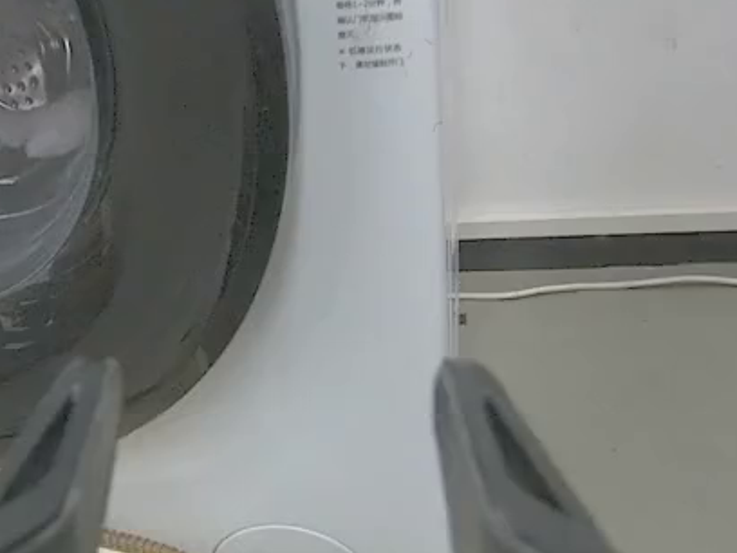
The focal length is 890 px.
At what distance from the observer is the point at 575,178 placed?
1.025 metres

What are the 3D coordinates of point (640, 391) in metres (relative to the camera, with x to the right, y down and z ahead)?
(0.260, 0.112, 0.891)

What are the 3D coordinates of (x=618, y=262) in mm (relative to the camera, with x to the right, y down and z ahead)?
(283, -14, 1064)

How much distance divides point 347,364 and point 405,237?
0.088 metres

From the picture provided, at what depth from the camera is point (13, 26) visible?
1.473ft

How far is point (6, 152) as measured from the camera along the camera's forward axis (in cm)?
47.9

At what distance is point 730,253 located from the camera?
41.03 inches

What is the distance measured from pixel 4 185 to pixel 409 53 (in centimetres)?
24.2

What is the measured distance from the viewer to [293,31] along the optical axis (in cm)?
38.3

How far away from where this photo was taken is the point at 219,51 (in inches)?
14.28

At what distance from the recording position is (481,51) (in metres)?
0.959

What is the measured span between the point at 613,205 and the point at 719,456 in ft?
1.078

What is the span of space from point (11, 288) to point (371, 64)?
0.775 ft

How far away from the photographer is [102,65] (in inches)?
15.39

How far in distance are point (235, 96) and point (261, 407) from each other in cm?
21.6

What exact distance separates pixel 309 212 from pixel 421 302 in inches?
3.05

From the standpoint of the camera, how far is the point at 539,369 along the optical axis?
0.931 m

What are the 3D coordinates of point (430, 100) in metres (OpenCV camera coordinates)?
(0.027, -0.080, 0.414)
